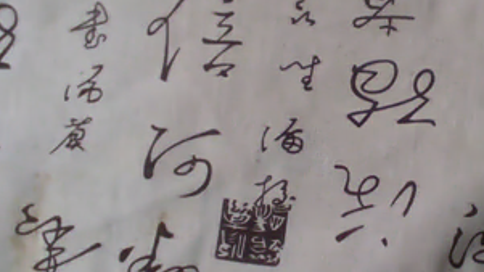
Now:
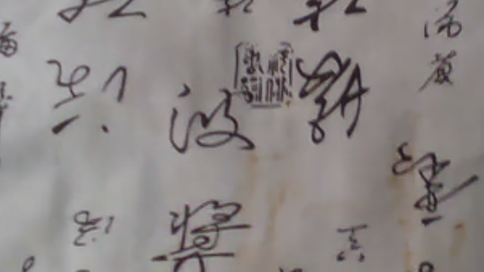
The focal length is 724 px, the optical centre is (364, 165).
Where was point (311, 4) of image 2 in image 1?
out of view
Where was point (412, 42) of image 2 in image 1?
[51, 104]
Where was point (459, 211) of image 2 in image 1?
out of view
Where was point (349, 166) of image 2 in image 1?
out of view
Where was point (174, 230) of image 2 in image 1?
out of view
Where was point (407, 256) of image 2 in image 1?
out of view
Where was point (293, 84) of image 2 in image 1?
out of view
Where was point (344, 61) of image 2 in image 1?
out of view
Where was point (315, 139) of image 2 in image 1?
out of view
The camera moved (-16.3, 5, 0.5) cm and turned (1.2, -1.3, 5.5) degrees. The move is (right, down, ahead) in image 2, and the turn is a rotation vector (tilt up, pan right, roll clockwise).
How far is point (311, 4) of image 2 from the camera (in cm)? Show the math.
Match in image 1: out of view, so can't triangulate
Depth by eye ≈ 34.4 cm
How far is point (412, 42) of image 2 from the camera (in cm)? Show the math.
Match in image 1: (51, 104)
Lens distortion: small
Without the rotation = (51, 104) rotated by (-1.2, 1.3, -5.5) degrees = (67, 149)
Shift in x = 67 - 412 = -345 px
Pixels from centre = 67 - 364 = -297 px
Depth = (focal length · move right - pixels from centre · move ahead) / shift = (724 · (-16.3) - (-297) · 0.5) / (-345) = (-11801.2 - (-148.5)) / (-345) = -11652.7 / (-345) = 33.8 cm
